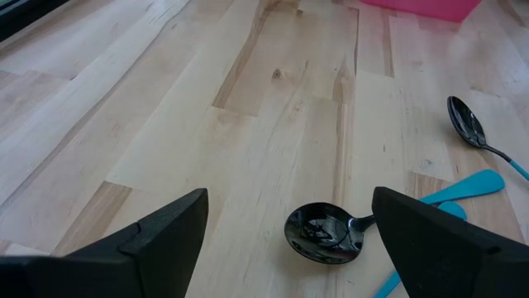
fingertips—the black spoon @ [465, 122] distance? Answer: 22.5 centimeters
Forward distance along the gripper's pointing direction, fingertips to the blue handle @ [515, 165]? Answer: 11.5 centimeters
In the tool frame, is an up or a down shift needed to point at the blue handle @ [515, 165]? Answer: Down
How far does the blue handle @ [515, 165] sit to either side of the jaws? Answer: Right 20.4 centimeters
